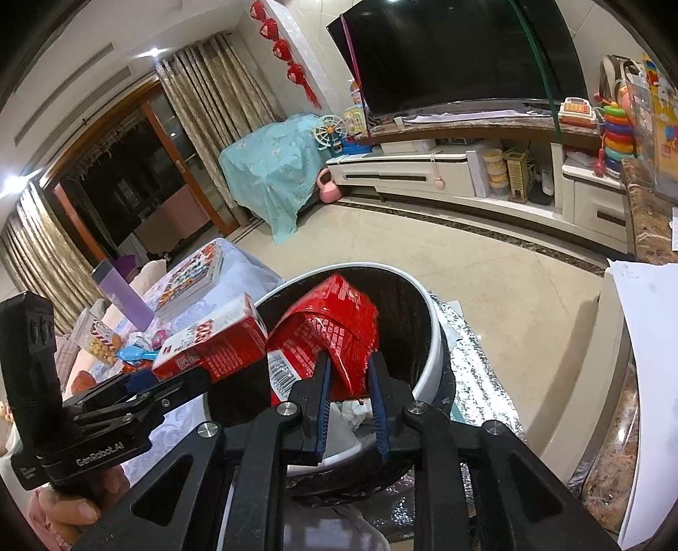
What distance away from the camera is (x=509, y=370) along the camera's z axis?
55.7 centimetres

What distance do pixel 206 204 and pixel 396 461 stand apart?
2973mm

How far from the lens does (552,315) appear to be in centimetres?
58.9

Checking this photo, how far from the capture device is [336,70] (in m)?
1.392

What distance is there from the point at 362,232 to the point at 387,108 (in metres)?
0.730

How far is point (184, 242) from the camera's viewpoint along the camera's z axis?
331.0 cm

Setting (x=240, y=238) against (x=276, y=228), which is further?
(x=240, y=238)

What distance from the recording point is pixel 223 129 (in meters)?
2.050

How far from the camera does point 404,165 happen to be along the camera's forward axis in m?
1.174

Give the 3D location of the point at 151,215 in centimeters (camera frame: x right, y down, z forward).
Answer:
(-280.0, -109.9, 290.2)

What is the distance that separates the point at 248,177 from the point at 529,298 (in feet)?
6.574

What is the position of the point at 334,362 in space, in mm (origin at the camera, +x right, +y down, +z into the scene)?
(-4, 30, 109)

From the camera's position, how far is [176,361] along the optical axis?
0.138m

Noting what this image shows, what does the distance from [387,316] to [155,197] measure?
391.3cm

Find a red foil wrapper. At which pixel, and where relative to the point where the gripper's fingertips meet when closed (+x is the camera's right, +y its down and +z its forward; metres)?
[335, 322], offset (-0.005, -0.022, -0.010)

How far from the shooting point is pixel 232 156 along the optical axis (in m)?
1.984

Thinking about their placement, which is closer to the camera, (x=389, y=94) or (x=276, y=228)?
(x=389, y=94)

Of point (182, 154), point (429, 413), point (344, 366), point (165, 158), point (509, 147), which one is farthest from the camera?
point (165, 158)
